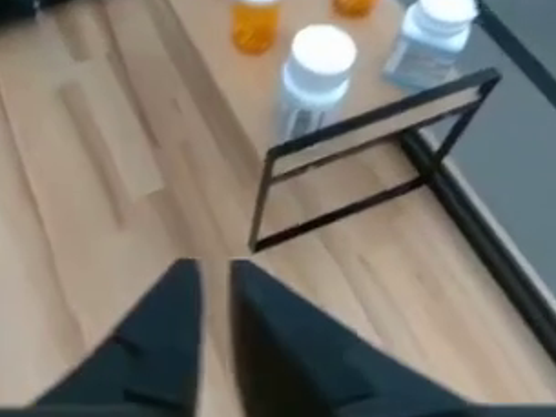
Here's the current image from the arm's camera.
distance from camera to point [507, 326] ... 60.4 centimetres
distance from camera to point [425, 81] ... 50.8 centimetres
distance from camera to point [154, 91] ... 67.5 centimetres
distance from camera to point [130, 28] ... 71.5 centimetres
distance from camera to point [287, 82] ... 43.3 centimetres
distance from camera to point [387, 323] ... 58.9 centimetres
